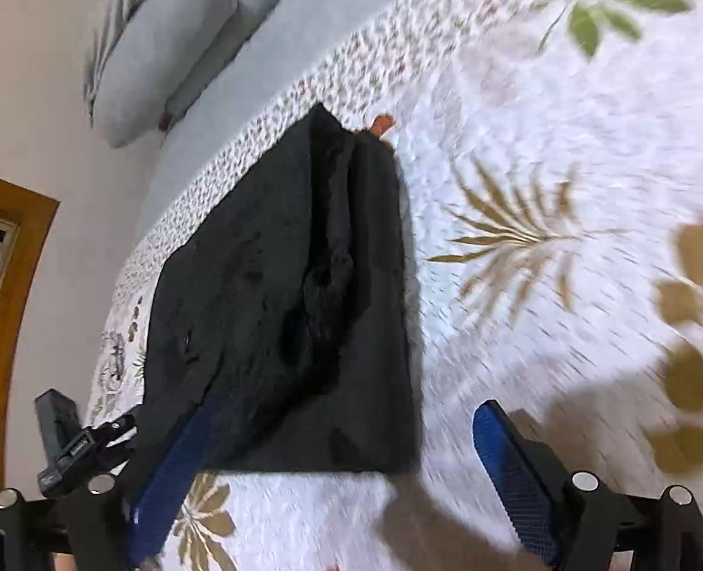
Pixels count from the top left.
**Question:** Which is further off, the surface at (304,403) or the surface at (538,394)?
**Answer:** surface at (304,403)

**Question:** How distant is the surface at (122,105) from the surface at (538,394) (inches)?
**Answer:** 48.5

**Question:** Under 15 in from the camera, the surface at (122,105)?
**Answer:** No.

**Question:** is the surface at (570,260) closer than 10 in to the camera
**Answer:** Yes.

